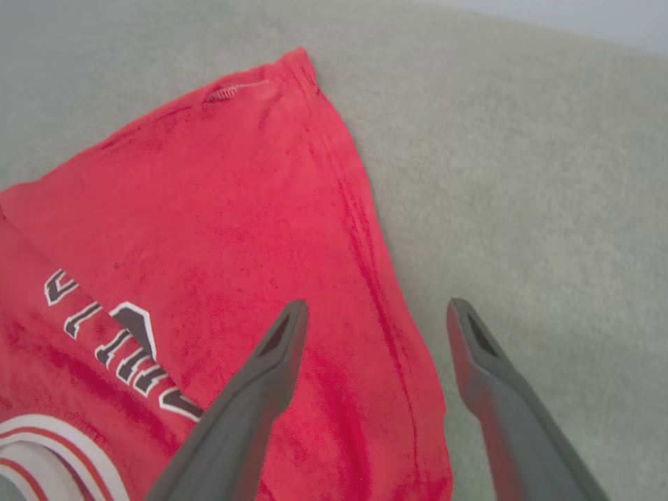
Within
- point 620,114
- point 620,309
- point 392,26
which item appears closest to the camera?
point 620,309

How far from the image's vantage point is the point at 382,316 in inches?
7.49

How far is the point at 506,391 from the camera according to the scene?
7.1 cm

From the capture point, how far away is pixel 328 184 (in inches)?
9.00

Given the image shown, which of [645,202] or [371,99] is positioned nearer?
[645,202]

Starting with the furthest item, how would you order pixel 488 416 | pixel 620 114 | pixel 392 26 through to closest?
pixel 392 26 > pixel 620 114 > pixel 488 416

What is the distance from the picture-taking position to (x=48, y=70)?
35.3 centimetres

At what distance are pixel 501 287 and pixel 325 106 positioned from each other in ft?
0.574

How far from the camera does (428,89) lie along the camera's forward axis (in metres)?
0.246

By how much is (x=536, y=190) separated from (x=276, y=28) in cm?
25.8

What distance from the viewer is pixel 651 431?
147 mm

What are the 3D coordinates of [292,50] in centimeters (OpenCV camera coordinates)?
(-3.4, -16.6, 28.9)

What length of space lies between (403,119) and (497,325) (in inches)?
5.94

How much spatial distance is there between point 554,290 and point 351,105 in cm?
18.3

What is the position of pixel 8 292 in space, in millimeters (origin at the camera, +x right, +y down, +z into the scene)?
(-210, 27, 237)

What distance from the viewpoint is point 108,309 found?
8.30 inches

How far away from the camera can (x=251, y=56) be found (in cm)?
29.5

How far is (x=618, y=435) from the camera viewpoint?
14.9 cm

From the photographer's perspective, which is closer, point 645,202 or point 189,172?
point 645,202

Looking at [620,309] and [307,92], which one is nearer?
[620,309]

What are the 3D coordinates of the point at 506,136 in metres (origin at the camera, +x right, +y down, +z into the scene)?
(0.114, -0.075, 0.218)

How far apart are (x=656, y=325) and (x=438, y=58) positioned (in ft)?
0.754

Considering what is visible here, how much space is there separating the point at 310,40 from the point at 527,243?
24.0cm
